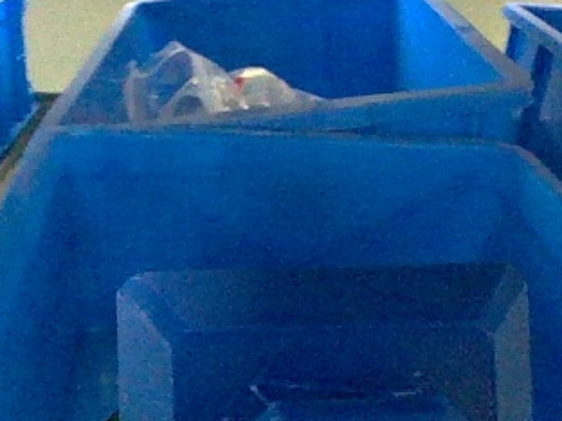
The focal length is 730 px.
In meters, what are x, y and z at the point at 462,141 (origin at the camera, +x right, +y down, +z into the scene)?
(0.123, -0.046, 0.508)

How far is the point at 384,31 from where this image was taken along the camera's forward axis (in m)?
0.911

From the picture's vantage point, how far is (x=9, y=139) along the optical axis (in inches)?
34.61

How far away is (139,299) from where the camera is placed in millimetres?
77

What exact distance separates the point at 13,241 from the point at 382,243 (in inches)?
10.54

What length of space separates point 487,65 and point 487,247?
0.152 metres

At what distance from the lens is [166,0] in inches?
35.73

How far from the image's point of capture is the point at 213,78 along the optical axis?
2.432 ft

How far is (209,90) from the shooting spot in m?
0.712

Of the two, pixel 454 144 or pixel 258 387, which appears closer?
pixel 258 387

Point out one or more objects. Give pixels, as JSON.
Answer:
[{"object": "clear plastic bag", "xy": [190, 85]}]

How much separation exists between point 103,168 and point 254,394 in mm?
437

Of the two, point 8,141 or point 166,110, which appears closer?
point 166,110

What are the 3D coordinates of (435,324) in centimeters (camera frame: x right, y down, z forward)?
(1.6, 1.2, 7.4)

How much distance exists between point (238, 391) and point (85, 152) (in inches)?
17.07

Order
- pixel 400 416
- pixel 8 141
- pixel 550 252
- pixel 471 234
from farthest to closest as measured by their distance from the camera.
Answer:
pixel 8 141, pixel 471 234, pixel 550 252, pixel 400 416

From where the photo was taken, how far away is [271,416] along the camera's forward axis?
0.229ft

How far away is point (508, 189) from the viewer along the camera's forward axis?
1.628ft
